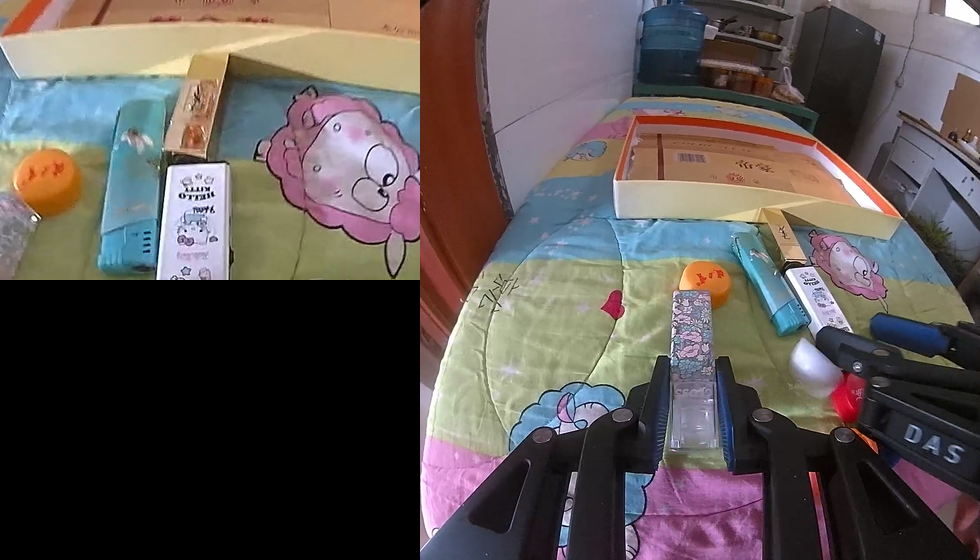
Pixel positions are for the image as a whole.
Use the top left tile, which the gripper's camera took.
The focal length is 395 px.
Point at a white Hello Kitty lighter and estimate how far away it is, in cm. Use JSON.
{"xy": [194, 261], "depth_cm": 13.2}
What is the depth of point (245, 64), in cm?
18.4
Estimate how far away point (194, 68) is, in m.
0.18
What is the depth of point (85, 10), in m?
0.24
